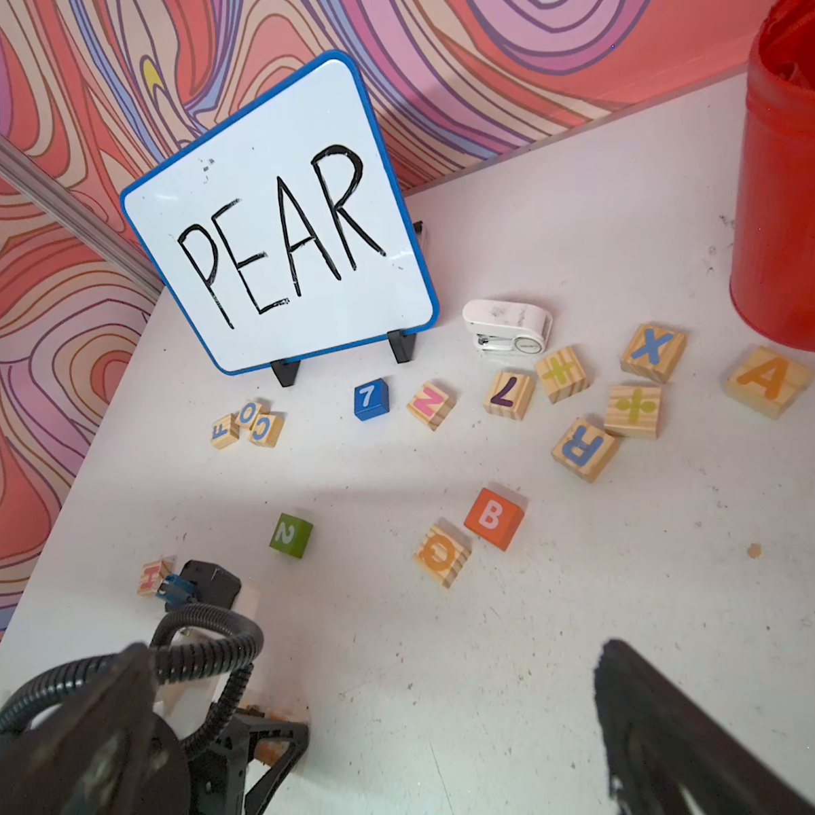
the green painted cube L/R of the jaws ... left
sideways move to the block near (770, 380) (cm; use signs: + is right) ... 23.3
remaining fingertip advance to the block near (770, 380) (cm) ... 19.2
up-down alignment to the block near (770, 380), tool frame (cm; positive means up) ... -2.1
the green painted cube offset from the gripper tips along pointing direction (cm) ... 25.1
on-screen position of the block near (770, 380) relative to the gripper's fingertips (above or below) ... above
